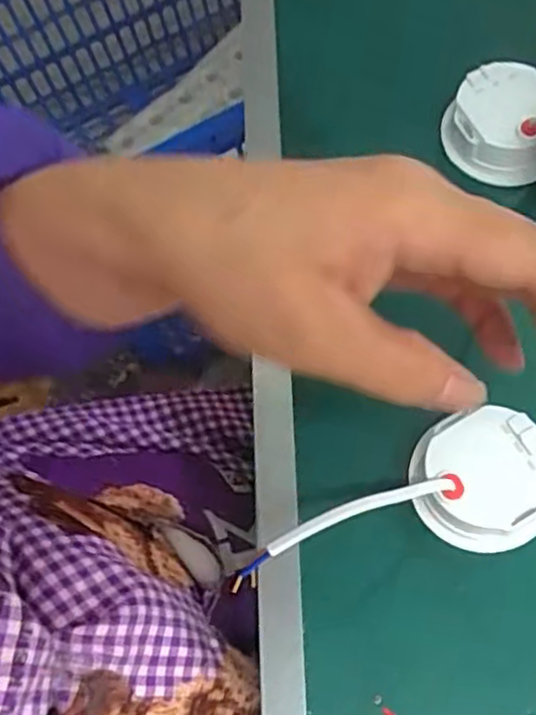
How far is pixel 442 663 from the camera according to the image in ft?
0.943

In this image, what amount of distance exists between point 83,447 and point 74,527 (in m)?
0.131

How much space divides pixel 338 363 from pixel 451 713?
0.589 ft

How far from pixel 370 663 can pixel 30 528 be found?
6.63 inches

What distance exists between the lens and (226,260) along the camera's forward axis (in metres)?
0.204

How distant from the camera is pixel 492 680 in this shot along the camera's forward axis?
279 millimetres

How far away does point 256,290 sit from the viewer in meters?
0.203

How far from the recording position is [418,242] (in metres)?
0.187

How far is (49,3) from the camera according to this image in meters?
1.378

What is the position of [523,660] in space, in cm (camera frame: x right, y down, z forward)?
(11.4, 13.6, 28.0)

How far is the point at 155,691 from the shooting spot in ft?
1.008

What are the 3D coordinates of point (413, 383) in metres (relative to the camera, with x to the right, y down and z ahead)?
(0.044, 0.009, 0.205)

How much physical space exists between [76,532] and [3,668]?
121mm

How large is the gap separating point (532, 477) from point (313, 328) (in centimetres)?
16.1

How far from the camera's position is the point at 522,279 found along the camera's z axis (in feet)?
0.597

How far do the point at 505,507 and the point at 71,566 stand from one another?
198 mm

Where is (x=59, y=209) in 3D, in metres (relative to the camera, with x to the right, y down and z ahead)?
(-0.060, -0.040, 0.243)

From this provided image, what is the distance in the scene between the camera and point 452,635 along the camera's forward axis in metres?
0.292
